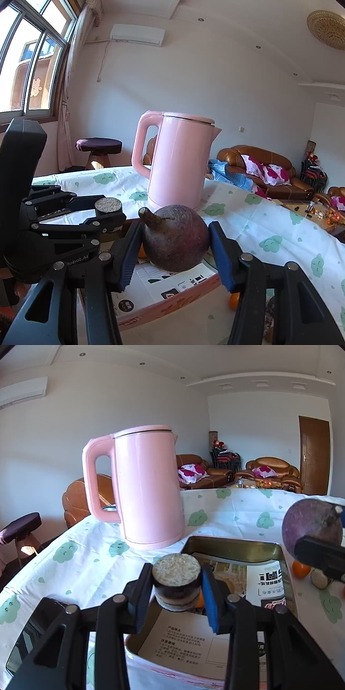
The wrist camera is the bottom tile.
Q: Tell which is farther away: the cloud-print worktop near <80, 565> or the orange fruit near <300, 569>.
A: The cloud-print worktop.
Q: Next: the pink kettle near <146, 493> or the open pink-sided tin box near <237, 549>, which is closer to the camera?
A: The open pink-sided tin box.
Q: From this vantage point, how far off is the point at <236, 409>? Report lengths in centimetres.
A: 349.7cm.
Q: Compare the point at <159, 427> with the point at <249, 451>: which one is closer to the camera?
A: The point at <159, 427>.
